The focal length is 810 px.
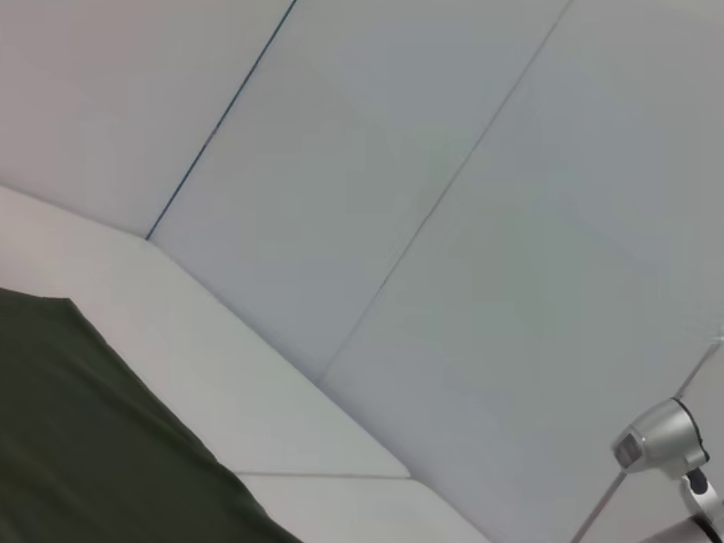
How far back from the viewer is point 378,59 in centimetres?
114.8

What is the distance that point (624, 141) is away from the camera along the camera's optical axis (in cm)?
97.2

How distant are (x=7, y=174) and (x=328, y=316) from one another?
1.470ft

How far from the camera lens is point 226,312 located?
3.813 feet

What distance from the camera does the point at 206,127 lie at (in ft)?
4.050

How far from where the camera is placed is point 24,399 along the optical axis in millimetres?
580

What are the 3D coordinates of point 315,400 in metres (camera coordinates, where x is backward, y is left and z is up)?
(-1.025, 0.059, -0.163)

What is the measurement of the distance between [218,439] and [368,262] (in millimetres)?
429

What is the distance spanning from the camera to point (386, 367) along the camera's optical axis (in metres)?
1.060

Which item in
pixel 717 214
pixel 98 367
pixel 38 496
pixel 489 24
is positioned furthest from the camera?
pixel 489 24

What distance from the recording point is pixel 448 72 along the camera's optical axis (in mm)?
1096

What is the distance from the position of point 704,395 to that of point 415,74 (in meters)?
0.556

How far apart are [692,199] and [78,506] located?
0.725 m

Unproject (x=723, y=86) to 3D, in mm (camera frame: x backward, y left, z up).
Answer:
(-930, -410, 210)

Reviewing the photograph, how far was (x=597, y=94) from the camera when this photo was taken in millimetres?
998

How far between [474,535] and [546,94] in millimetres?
545

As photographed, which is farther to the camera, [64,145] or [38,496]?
[64,145]

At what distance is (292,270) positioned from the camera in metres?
1.156

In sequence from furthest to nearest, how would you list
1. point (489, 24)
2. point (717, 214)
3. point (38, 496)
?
point (489, 24)
point (717, 214)
point (38, 496)

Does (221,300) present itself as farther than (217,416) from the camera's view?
Yes

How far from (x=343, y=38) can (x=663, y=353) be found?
24.51 inches

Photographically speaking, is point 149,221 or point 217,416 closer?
point 217,416

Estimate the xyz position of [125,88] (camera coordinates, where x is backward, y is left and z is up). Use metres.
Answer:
(-1.108, 0.316, 0.245)
